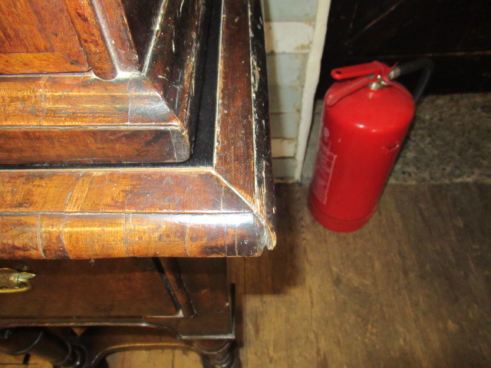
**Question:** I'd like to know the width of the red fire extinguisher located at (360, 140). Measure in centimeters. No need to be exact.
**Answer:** 20 cm

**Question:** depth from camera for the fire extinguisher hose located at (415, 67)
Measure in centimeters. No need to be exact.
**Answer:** 130 cm

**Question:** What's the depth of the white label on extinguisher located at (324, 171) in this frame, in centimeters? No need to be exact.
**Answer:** 137 cm

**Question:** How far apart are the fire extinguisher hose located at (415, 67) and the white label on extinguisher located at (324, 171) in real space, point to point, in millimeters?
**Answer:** 369 mm

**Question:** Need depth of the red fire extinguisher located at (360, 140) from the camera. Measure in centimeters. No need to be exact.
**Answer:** 122 cm

